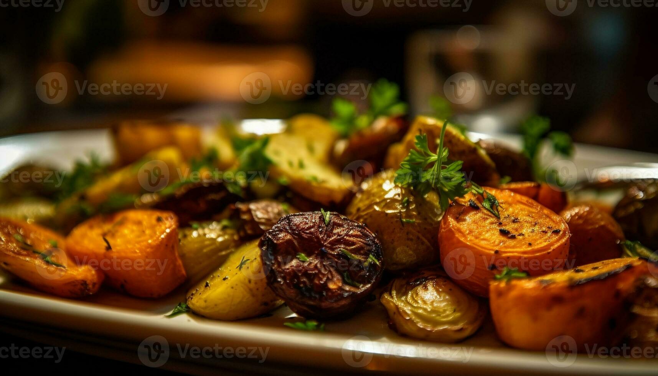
What's the actual width across the sliced carrot round seen at (500, 239)?
A) 0.8 inches B) 1.5 inches C) 0.2 inches D) 0.4 inches
B) 1.5 inches
How much is the width of the roasted onion piece seen at (322, 263)?
A) 1.4 inches B) 0.7 inches
A) 1.4 inches
Find the depth of the fresh herb garnish seen at (439, 175).
A) 37.7 inches B) 17.6 inches C) 81.0 inches D) 8.2 inches
D) 8.2 inches
The roasted vegetable seen at (566, 304) or the parsley leaf seen at (376, 109), which one's closer?
A) the roasted vegetable B) the parsley leaf
A) the roasted vegetable
What is the distance between the camera and the sliced carrot round seen at (500, 239)?
A) 7.6 inches B) 40.5 inches C) 23.2 inches D) 13.3 inches
A) 7.6 inches
Does the fresh herb garnish seen at (439, 175) measure wider than 0.4 inches across?
A) No B) Yes
B) Yes
distance camera the roasted onion piece seen at (322, 263)
A) 12.0 inches B) 7.5 inches
B) 7.5 inches
